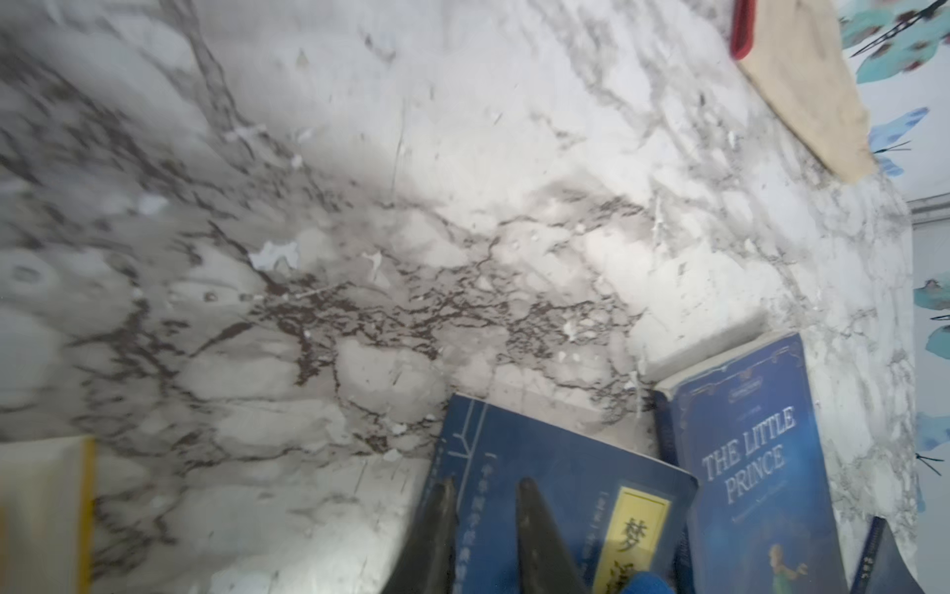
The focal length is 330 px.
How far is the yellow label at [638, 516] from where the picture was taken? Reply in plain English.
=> The camera is 15.4 cm from the yellow label at [638, 516].
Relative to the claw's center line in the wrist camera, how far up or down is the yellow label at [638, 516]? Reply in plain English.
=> Roughly 6.4 cm down.
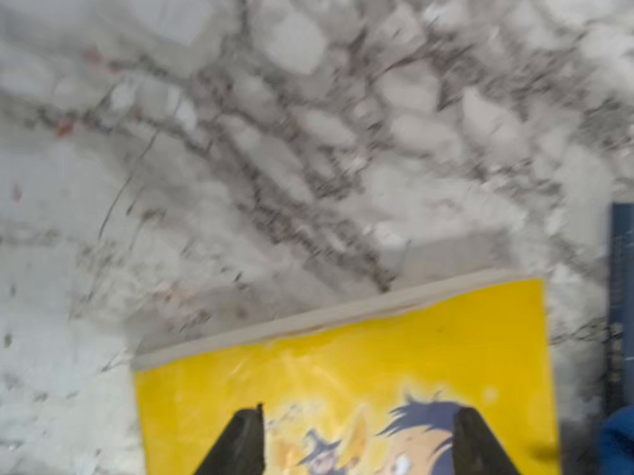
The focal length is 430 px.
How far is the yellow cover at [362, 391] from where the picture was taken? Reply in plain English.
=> The camera is 14.6 cm from the yellow cover at [362, 391].
